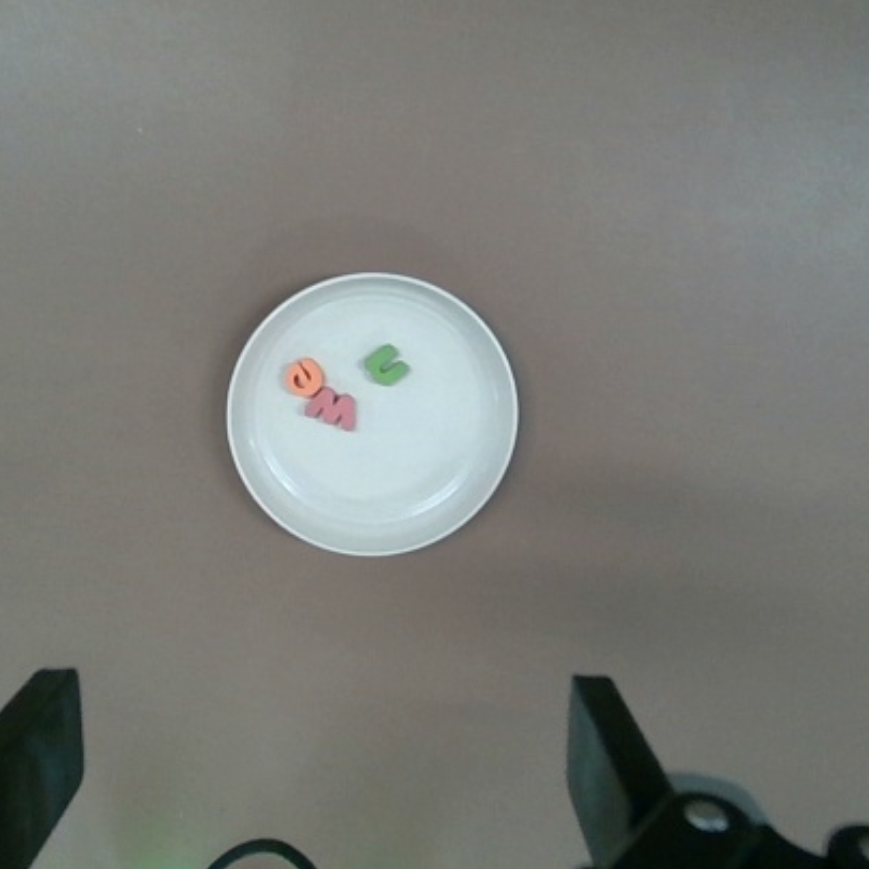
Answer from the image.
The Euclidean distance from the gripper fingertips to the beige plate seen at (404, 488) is 435 mm.
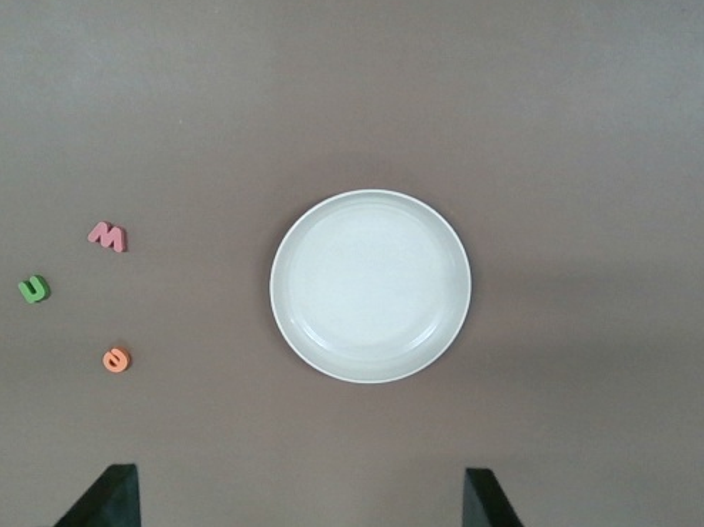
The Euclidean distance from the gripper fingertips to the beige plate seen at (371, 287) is 406 mm.
